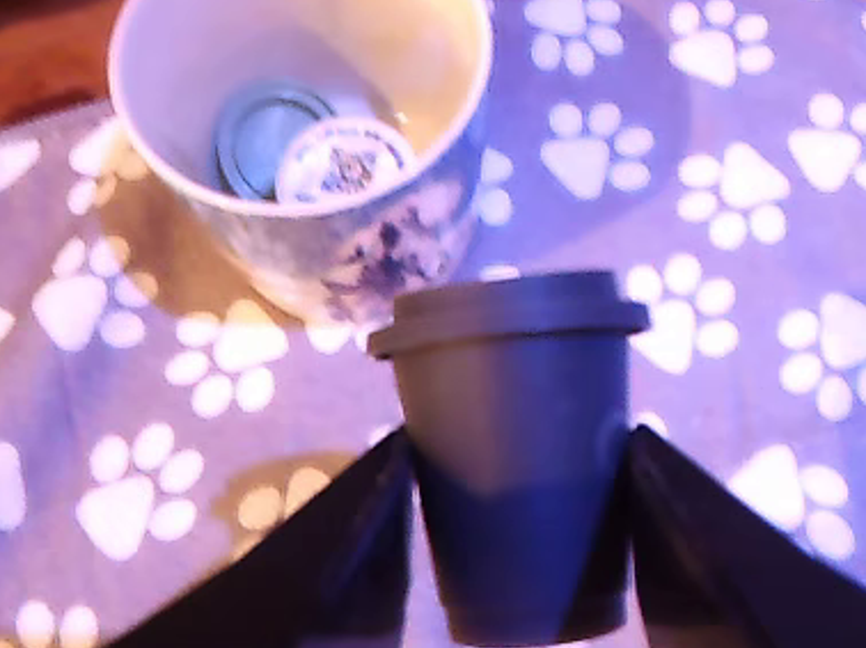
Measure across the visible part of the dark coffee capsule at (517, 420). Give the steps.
Physical size: about 4.0 cm
Endpoints: (503, 281), (542, 643)
Apparent size = sqrt((542 - 503)^2 + (643 - 281)^2) = 364 px
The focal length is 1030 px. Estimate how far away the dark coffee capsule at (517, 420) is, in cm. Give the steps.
Distance = focal length * physical size / apparent size = 1030 * 4.0 / 364 = 11.3 cm
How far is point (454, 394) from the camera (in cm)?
11.4
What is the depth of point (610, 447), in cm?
11.7
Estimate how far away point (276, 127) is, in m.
0.28
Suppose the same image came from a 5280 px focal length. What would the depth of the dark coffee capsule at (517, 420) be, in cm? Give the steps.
Distance = focal length * physical size / apparent size = 5280 * 4.0 / 364 = 58.0 cm
